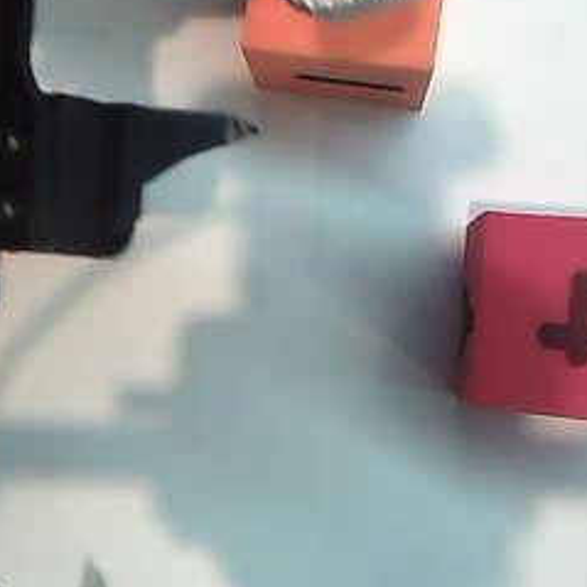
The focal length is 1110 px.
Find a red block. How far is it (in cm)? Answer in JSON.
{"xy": [580, 303], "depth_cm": 27.3}
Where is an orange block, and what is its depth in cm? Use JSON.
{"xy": [377, 57], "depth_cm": 28.4}
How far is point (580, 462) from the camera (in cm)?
31.7
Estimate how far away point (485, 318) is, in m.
0.275
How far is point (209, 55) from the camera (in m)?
0.340
